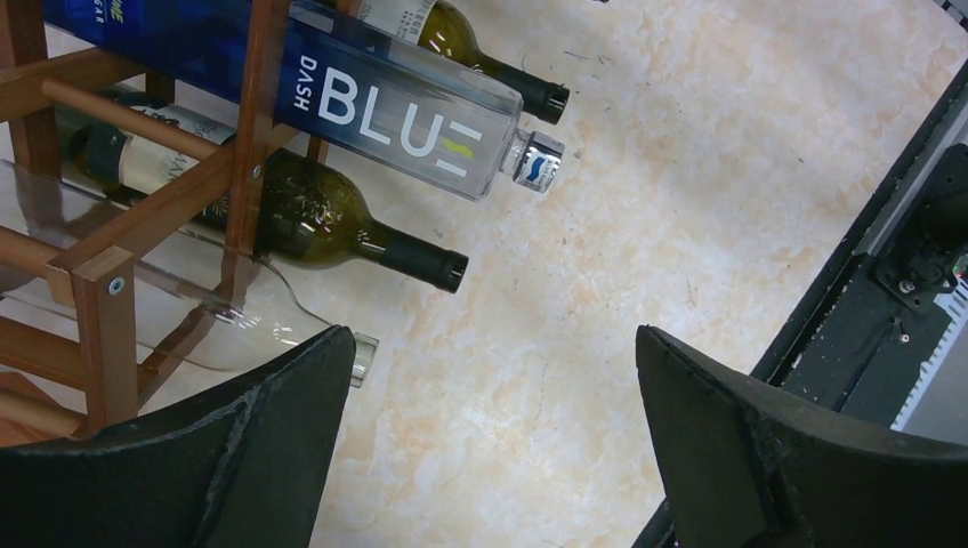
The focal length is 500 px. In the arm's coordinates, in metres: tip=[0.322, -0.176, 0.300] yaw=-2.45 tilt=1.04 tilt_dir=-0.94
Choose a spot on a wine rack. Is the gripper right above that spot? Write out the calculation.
Wine rack: pixel (86, 271)
Going straight down, the gripper lands at: (455, 351)
Gap right in the picture ≈ -0.145 m
Gap up in the picture ≈ 0.024 m
Picture right, in the arm's axes = (cos(yaw), sin(yaw)) = (cos(-2.45), sin(-2.45)) = (-0.770, -0.638)
Picture up, in the arm's axes = (-sin(yaw), cos(yaw)) = (0.638, -0.770)
Move = gap right × picture right + gap up × picture up = -0.145 × (-0.770, -0.638) + 0.024 × (0.638, -0.770) = (0.127, 0.074) m
New position = tip + move = (0.322, -0.176) + (0.127, 0.074) = (0.449, -0.102) m
Length of the move = √(0.127² + 0.074²) = 0.147 m
Lined up (within 0.02 m)? 0.147 ≥ 0.02, so no
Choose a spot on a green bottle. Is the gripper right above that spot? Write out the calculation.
Green bottle: pixel (321, 228)
Going straight down, the gripper lands at: (455, 351)
Gap right in the picture ≈ -0.096 m
Gap up in the picture ≈ 0.079 m
Picture right, in the arm's axes = (cos(yaw), sin(yaw)) = (cos(-2.45), sin(-2.45)) = (-0.770, -0.638)
Picture up, in the arm's axes = (-sin(yaw), cos(yaw)) = (0.638, -0.770)
Move = gap right × picture right + gap up × picture up = -0.096 × (-0.770, -0.638) + 0.079 × (0.638, -0.770) = (0.124, 0.000) m
New position = tip + move = (0.322, -0.176) + (0.124, 0.000) = (0.446, -0.176) m
Length of the move = √(0.124² + 0.000²) = 0.124 m
Lined up (within 0.02 m)? 0.124 ≥ 0.02, so no
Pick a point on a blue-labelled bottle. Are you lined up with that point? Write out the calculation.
Blue-labelled bottle: pixel (378, 96)
Going straight down, the gripper lands at: (455, 351)
Gap right in the picture ≈ -0.053 m
Gap up in the picture ≈ 0.137 m
Picture right, in the arm's axes = (cos(yaw), sin(yaw)) = (cos(-2.45), sin(-2.45)) = (-0.770, -0.638)
Picture up, in the arm's axes = (-sin(yaw), cos(yaw)) = (0.638, -0.770)
Move = gap right × picture right + gap up × picture up = -0.053 × (-0.770, -0.638) + 0.137 × (0.638, -0.770) = (0.128, -0.072) m
New position = tip + move = (0.322, -0.176) + (0.128, -0.072) = (0.450, -0.248) m
Length of the move = √(0.128² + (-0.072)²) = 0.147 m
Lined up (within 0.02 m)? 0.147 ≥ 0.02, so no
